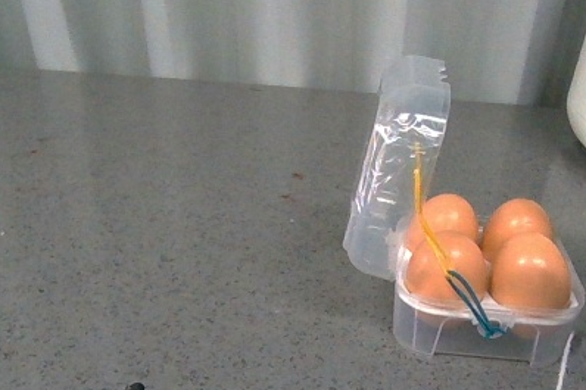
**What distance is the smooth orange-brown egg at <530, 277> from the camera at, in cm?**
29.4 centimeters

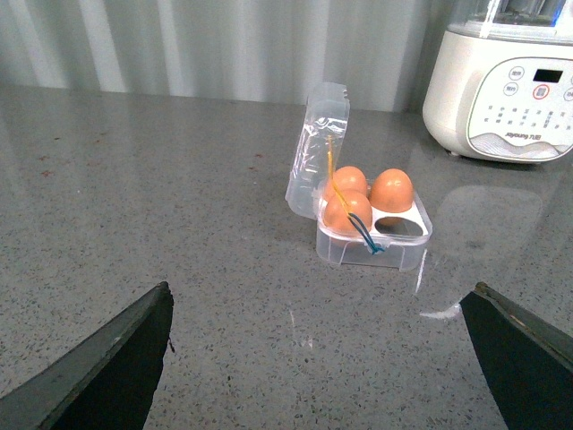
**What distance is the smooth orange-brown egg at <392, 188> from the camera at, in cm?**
33.1 centimeters

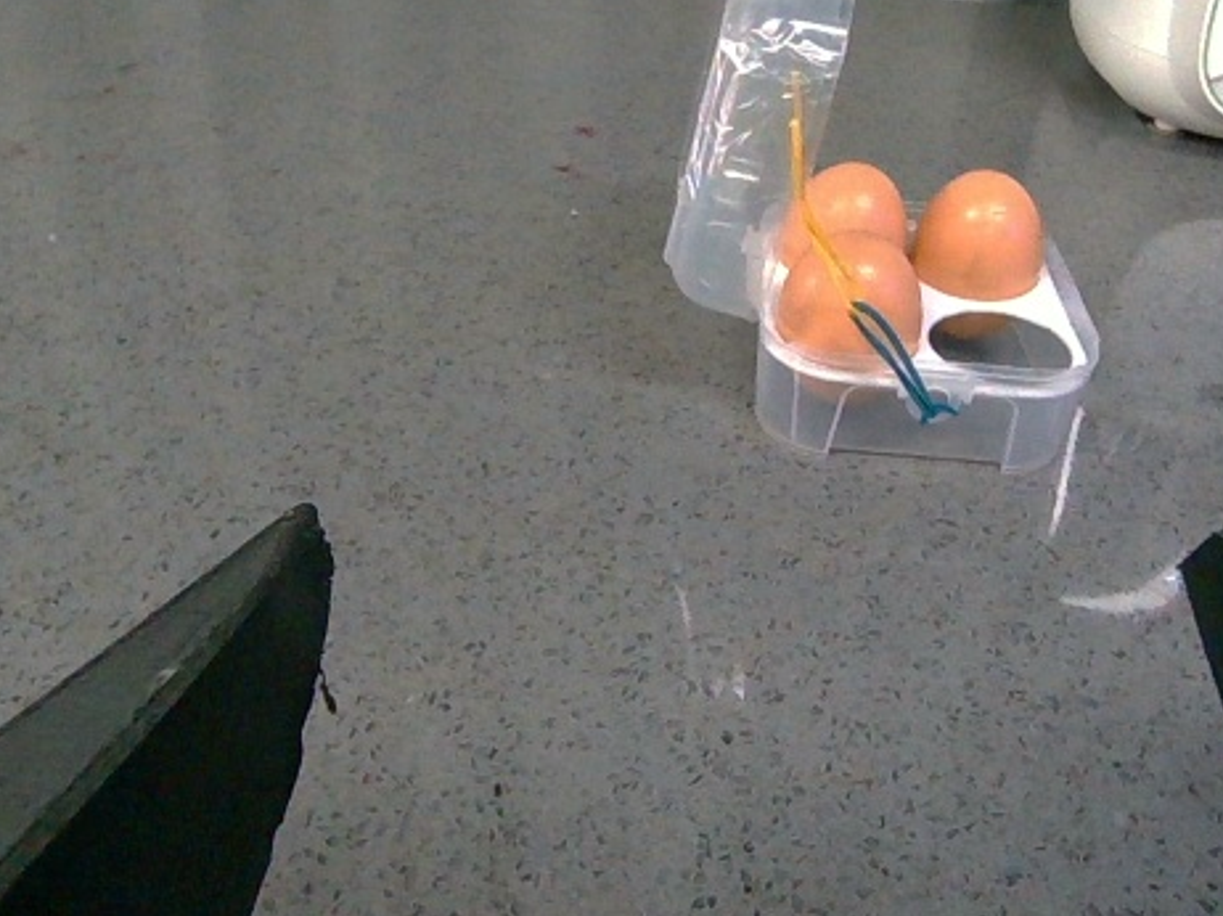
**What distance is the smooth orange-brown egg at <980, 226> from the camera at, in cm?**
33.1 centimeters

